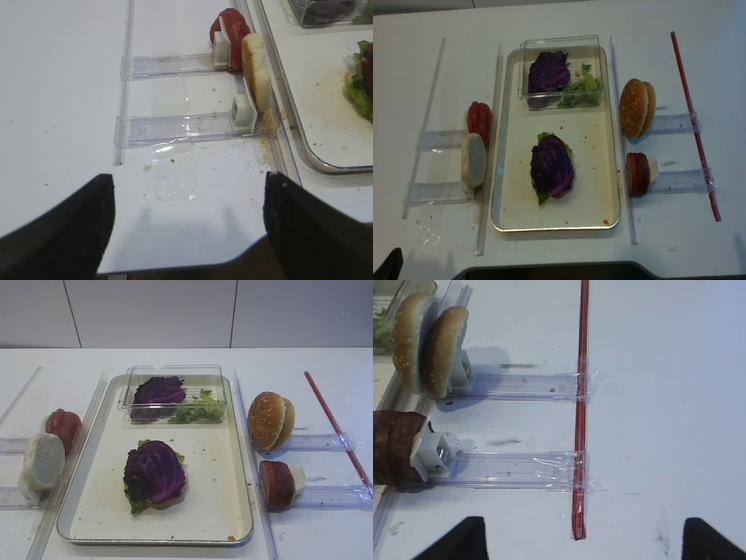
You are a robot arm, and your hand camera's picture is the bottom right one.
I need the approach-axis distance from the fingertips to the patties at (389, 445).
16.6 centimetres forward.

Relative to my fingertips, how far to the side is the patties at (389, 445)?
Approximately 15.2 centimetres left.

